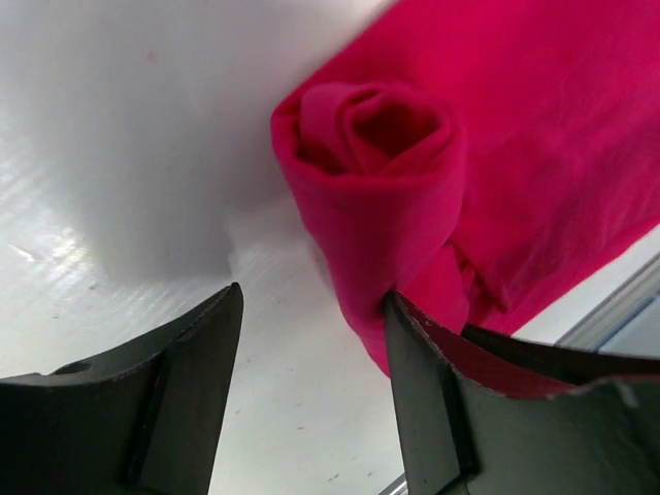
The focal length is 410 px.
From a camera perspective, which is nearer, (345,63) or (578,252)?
(345,63)

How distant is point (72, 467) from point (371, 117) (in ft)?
0.36

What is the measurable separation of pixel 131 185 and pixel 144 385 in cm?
7.2

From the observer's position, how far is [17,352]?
135 millimetres

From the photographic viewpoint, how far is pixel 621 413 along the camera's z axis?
0.03 m

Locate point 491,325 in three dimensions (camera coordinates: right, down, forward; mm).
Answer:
(104, 48, 258)

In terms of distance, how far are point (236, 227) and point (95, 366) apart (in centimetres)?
7.9

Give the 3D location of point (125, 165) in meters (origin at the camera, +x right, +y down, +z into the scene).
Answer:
(-0.060, -0.025, 0.119)

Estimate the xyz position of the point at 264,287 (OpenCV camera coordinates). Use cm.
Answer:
(-2.7, 1.5, 16.9)

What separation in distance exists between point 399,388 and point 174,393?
0.07 metres

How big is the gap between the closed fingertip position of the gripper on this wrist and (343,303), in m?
0.01

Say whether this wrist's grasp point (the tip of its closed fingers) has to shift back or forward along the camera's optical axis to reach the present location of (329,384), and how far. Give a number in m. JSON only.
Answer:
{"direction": "forward", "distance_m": 0.079}

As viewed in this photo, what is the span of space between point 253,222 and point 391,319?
0.06 meters

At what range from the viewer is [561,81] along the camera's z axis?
170 millimetres

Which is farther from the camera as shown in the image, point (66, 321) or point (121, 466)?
point (66, 321)

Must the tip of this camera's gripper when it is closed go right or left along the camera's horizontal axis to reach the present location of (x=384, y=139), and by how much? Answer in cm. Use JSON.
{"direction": "right", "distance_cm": 2.4}

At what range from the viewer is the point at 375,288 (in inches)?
5.70

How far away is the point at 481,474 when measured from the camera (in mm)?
63

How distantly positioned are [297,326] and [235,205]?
0.239 ft

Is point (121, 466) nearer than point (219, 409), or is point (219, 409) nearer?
point (121, 466)

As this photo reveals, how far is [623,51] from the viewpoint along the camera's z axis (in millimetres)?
174

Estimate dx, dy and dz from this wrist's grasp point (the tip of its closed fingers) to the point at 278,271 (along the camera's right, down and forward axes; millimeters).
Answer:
(-15, -9, 18)

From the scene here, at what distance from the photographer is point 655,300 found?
0.40m

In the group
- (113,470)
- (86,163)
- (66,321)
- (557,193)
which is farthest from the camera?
(557,193)

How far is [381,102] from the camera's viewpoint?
124 millimetres

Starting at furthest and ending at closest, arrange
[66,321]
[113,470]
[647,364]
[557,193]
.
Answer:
[557,193]
[647,364]
[66,321]
[113,470]

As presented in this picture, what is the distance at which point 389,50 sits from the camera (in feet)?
0.44
